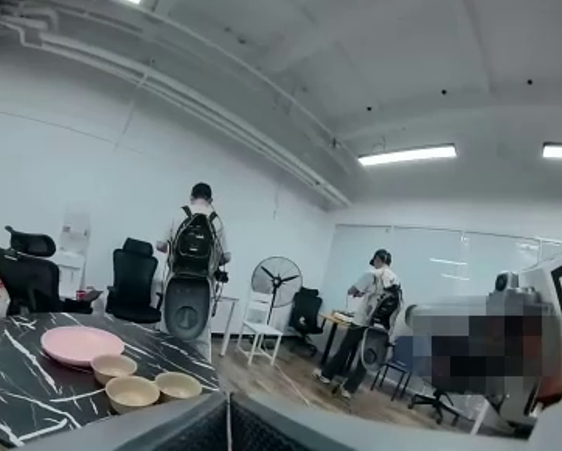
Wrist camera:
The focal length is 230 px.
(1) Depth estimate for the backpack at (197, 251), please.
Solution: The backpack at (197, 251) sits about 155.4 cm away.
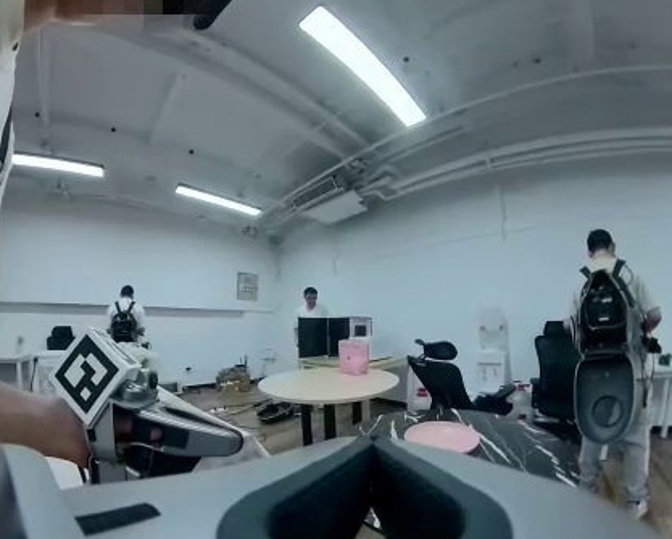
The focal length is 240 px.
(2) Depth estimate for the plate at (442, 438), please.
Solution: The plate at (442, 438) sits about 65.0 cm away.
